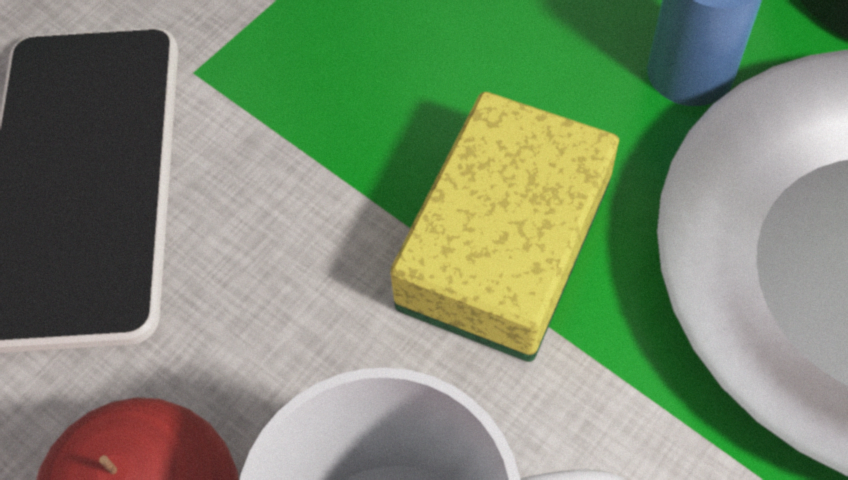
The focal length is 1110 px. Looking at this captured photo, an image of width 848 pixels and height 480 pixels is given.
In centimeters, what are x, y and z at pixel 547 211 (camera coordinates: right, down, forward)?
(4.5, -1.0, 40.9)

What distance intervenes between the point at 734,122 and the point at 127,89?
0.25 m

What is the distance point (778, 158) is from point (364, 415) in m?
0.21

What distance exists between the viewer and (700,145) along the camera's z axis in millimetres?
435

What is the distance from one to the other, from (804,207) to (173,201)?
25.4cm

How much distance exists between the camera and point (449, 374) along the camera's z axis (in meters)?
0.41

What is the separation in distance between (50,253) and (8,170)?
0.05 meters

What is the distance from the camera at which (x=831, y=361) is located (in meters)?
0.41

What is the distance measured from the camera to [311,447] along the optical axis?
34.8 centimetres

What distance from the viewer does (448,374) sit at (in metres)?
0.41

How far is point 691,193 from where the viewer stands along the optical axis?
0.43 metres

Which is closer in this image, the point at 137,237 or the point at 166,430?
the point at 166,430

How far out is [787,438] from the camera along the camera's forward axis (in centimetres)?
37.4

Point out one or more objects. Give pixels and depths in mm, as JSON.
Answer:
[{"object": "phone", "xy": [84, 187], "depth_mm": 450}]

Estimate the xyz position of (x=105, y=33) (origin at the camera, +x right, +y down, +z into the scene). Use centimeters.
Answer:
(-14.0, -9.1, 48.9)

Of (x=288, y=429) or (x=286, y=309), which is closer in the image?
(x=288, y=429)

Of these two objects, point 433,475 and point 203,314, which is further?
point 203,314

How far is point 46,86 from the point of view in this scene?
476 millimetres
